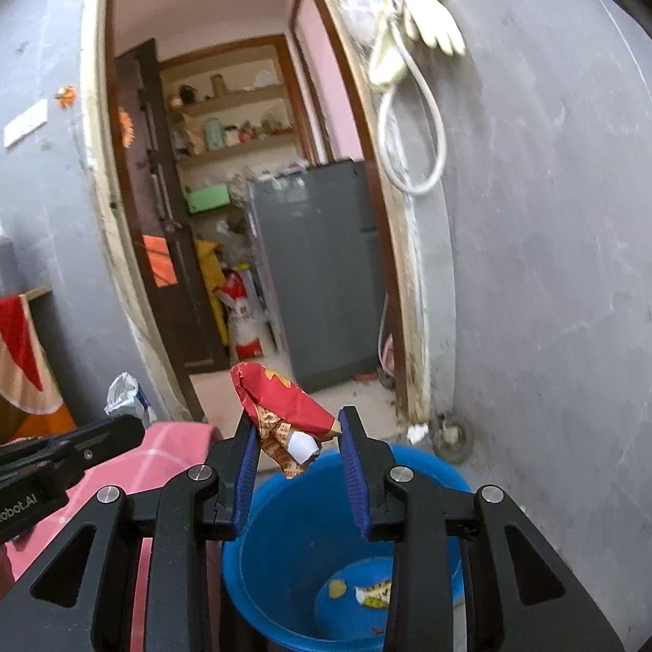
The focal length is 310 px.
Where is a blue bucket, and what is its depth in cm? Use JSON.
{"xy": [301, 539], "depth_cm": 35.6}
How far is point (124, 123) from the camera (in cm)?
107.4
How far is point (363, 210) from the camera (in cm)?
99.5
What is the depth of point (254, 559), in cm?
27.0
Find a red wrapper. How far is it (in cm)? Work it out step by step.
Position in the image: (259, 385)
Edge pixels: (233, 380), (332, 436)
Span in pixels = sqrt((332 - 233)^2 + (436 - 380)^2) = 114 px
True span: about 4.1 cm
Depth = focal length * true span / span in pixels = 310 * 4.1 / 114 = 11.1 cm
